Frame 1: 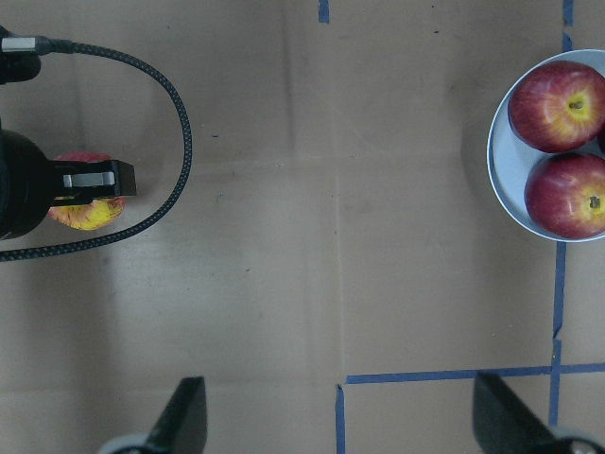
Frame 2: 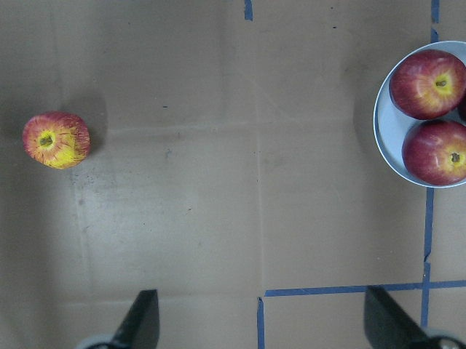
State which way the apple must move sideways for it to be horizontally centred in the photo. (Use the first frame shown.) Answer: left
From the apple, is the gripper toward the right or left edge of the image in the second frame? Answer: right
